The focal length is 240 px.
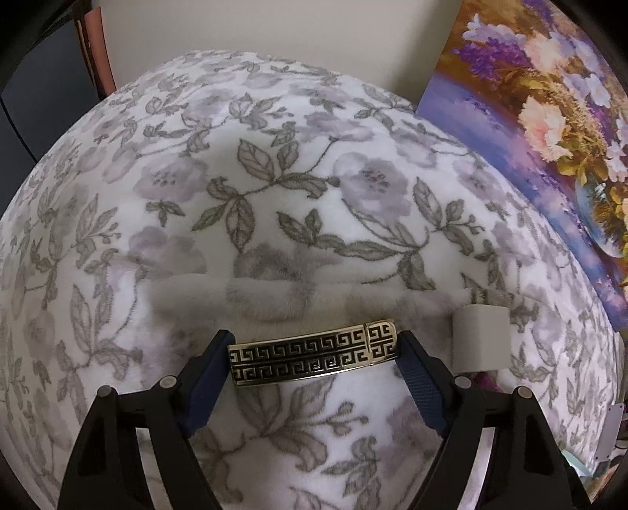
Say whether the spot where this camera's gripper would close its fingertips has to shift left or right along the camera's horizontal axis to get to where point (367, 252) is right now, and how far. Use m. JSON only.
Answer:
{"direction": "right", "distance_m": 0.036}

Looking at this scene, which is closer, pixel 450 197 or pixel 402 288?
pixel 402 288

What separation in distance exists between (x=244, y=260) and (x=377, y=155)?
148 mm

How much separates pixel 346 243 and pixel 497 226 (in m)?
0.16

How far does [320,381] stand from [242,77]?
14.05 inches

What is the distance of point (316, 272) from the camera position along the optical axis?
14.6cm

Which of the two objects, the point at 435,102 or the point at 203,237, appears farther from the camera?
the point at 435,102

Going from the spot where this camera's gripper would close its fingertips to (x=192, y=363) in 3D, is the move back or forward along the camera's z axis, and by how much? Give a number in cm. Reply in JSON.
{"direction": "back", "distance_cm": 4.8}

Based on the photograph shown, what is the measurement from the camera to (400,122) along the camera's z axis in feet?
0.73

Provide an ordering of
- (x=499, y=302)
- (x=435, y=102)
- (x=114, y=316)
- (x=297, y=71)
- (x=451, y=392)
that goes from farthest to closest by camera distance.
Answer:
(x=297, y=71) → (x=435, y=102) → (x=499, y=302) → (x=114, y=316) → (x=451, y=392)

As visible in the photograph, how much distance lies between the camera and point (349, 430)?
0.11 m

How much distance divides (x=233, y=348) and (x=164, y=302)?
5.9 cm

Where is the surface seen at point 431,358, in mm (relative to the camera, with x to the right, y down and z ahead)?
(49, 37, 86)

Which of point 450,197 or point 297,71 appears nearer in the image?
point 450,197

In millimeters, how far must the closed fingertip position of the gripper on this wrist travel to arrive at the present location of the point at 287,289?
27

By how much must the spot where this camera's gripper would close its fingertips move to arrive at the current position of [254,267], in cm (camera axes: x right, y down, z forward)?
(-3.5, -3.6, 1.3)

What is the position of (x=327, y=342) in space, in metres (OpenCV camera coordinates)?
(0.007, 0.034, 0.111)

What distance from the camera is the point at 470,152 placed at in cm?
22.3

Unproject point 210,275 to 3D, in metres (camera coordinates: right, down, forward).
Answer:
(-0.062, 0.004, 0.138)

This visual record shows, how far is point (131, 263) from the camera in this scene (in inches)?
5.06

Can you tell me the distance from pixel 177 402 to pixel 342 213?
0.486 feet

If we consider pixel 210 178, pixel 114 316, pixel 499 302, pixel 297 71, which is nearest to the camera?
pixel 114 316

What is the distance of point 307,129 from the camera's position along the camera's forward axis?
7.85 inches

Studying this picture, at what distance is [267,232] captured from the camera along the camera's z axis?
6.03 inches

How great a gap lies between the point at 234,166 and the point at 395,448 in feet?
0.75

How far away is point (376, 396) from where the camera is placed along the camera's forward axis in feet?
0.40

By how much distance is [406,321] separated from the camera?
0.14 metres
